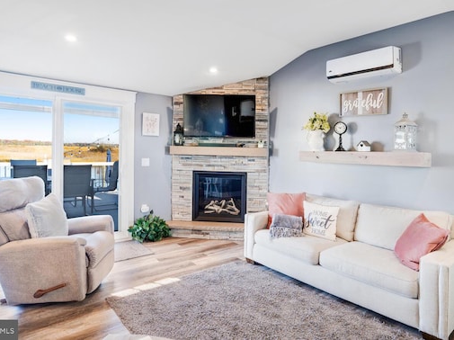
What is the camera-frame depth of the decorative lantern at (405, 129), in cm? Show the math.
Edges: (406, 112), (404, 150)
Real size across the view ≈ 38.0 cm
Size in pixels = √((406 − 404)² + (150 − 112)²) = 38 px
Focal length ≈ 310 px
Depth = focal length × real size / size in pixels = 310 × 38.0 / 38 = 310.0 cm
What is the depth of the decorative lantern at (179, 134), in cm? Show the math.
Edges: (178, 122), (178, 145)
Real size across the view ≈ 36.1 cm
Size in pixels = 145 − 122 = 23 px
Depth = focal length × real size / size in pixels = 310 × 36.1 / 23 = 486.6 cm
